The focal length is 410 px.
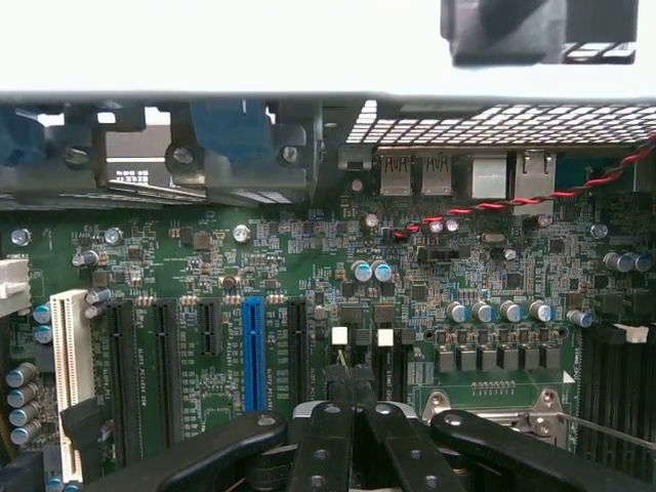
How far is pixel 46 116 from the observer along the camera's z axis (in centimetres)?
7.4

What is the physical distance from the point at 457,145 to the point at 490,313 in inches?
3.25

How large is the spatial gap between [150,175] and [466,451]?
159 millimetres

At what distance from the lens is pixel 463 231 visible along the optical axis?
7.58 inches

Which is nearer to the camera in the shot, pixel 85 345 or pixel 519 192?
pixel 519 192

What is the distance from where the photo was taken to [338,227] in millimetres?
190

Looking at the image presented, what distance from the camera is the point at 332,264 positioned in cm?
19.2

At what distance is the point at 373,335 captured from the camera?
0.630 ft

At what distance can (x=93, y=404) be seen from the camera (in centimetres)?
17.8

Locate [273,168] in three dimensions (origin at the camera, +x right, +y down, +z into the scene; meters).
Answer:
(-0.011, -0.016, 0.079)

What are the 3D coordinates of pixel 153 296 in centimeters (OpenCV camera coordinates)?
(-8.2, 2.1, 18.9)

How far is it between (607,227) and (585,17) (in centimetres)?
19.2

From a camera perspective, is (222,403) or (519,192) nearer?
(519,192)

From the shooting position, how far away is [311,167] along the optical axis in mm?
81

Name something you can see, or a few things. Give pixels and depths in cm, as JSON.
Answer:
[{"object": "small white connectors", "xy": [385, 336], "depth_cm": 17.5}]

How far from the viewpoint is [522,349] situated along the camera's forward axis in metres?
0.194

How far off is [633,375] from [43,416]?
291 mm

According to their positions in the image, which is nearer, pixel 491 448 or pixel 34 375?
pixel 491 448
